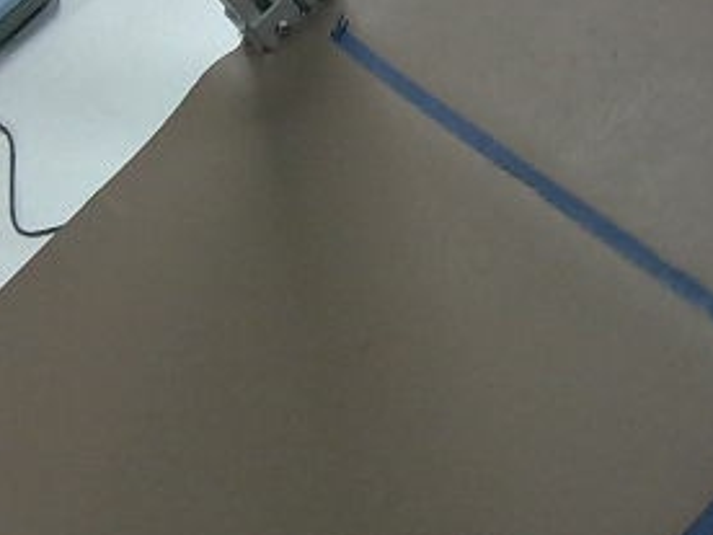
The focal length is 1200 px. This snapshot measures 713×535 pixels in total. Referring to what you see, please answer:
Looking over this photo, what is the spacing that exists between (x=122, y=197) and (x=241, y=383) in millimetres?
167

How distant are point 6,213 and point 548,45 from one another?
1.612ft

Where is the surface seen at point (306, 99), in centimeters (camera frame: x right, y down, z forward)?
(-2.8, -9.4, 66.7)

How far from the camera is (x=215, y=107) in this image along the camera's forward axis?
27.63 inches

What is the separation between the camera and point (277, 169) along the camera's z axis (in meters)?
0.652

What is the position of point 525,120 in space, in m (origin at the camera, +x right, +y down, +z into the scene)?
(0.083, -0.072, 0.584)

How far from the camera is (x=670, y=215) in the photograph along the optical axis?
51.9 cm

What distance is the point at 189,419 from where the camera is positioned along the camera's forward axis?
0.596 m

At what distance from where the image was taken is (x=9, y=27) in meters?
1.034

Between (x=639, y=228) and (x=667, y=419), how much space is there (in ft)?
0.298

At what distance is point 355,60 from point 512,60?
0.099 meters

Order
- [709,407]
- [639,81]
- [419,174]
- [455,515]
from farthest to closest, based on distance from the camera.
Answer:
[419,174]
[639,81]
[455,515]
[709,407]

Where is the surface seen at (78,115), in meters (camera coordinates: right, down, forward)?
(-0.217, -0.120, 0.943)

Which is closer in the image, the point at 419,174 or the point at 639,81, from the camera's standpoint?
the point at 639,81

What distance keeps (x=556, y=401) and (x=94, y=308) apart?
28.2 centimetres

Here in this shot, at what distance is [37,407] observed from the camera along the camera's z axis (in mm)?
653

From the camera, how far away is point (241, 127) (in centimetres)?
68.2

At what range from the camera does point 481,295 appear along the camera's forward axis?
0.547 meters

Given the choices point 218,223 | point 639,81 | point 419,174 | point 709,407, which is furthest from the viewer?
point 218,223

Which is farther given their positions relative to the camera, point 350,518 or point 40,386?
point 40,386

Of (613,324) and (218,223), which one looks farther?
(218,223)

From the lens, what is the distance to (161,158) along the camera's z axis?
702mm

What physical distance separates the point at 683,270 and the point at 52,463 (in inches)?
13.00
